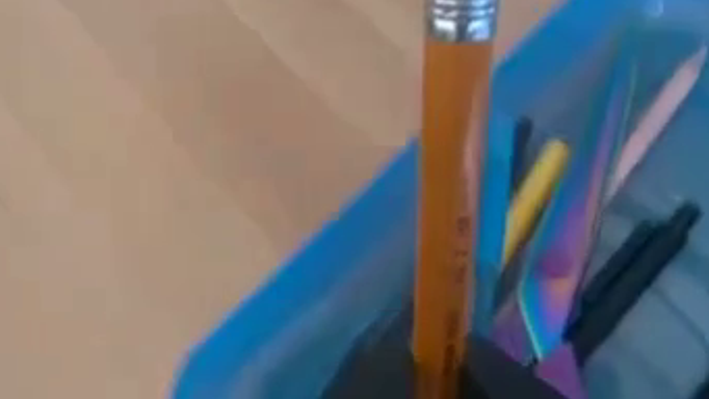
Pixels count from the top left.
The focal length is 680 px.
pixel (140, 267) rearward offset from pixel (689, 352) (meters):
0.07
shallower of pixel (302, 377) and pixel (439, 52):
pixel (439, 52)
Euclidean distance pixel (439, 52) to pixel (302, 377) (meters):
0.16
pixel (587, 48) camera depth (meters):
0.22
pixel (34, 154) distance to camera (meters):
0.28
pixel (342, 190) range from camera (meters):
0.24
